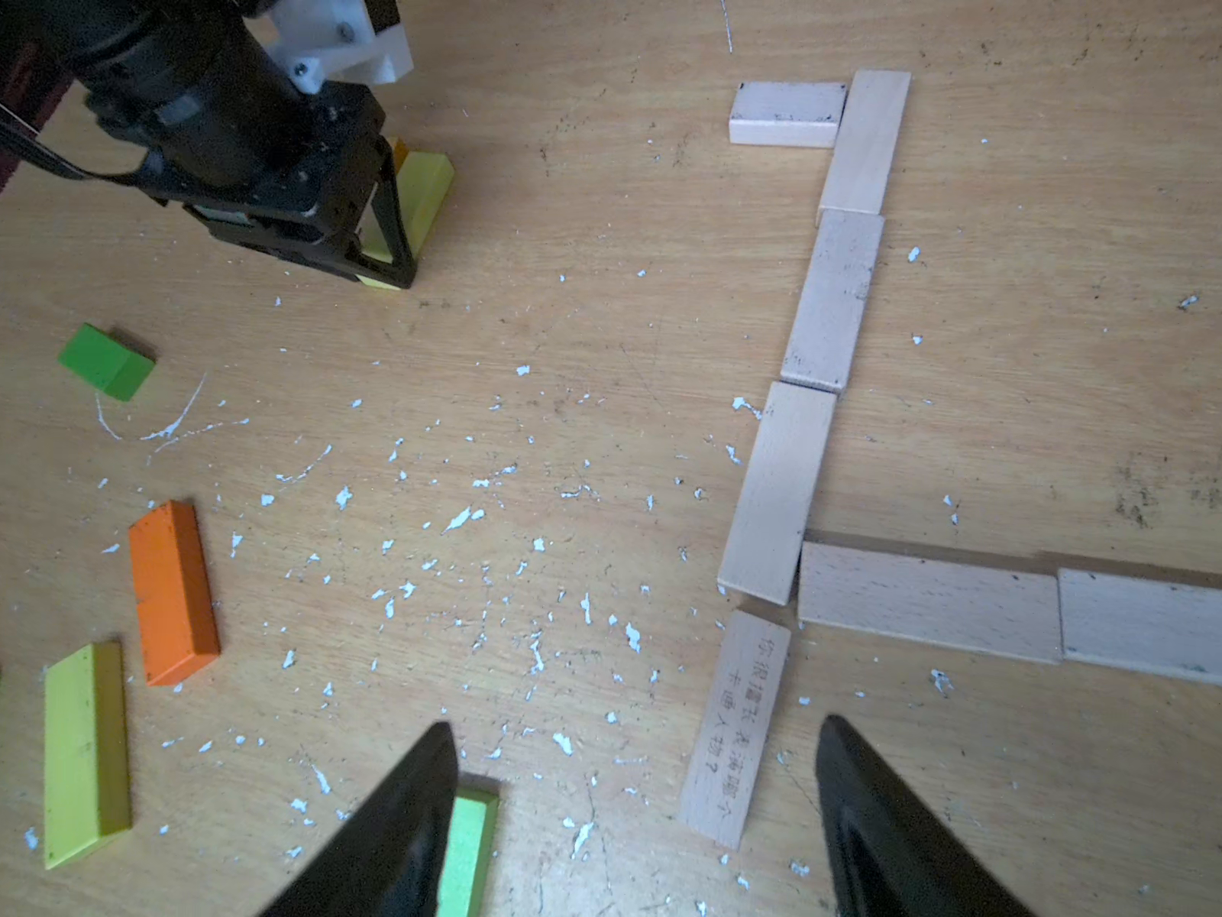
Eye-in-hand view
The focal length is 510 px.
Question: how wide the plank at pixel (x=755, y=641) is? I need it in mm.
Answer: 24 millimeters

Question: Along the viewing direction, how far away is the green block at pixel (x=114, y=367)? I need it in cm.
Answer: 33.0 centimeters

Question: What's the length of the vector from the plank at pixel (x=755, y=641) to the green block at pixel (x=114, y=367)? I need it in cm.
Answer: 41.9 centimeters

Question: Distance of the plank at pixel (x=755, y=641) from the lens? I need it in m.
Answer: 0.204 meters

